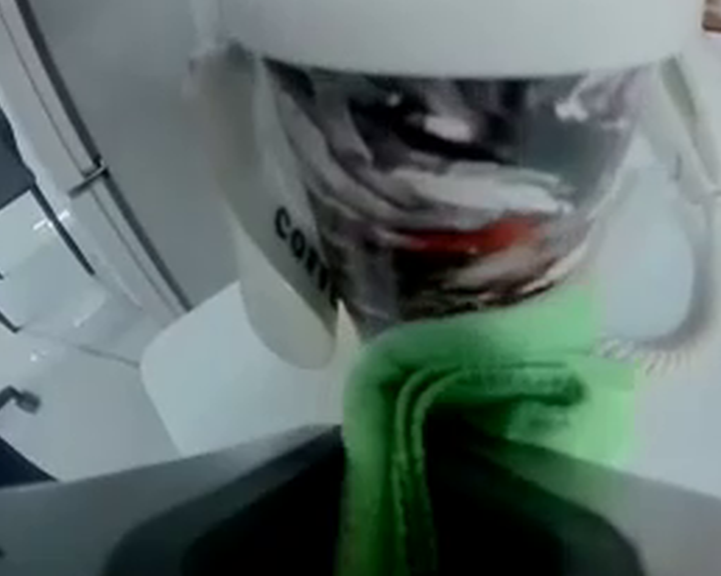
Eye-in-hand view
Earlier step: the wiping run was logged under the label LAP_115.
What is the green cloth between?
Your gripper's dark fingers
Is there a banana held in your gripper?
No, there is no banana in your gripper.
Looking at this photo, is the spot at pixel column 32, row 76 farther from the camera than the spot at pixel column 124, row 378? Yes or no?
No.
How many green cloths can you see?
There is one green cloth.
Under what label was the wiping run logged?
LAP_115
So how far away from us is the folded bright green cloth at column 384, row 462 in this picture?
Roughly 9.9cm.
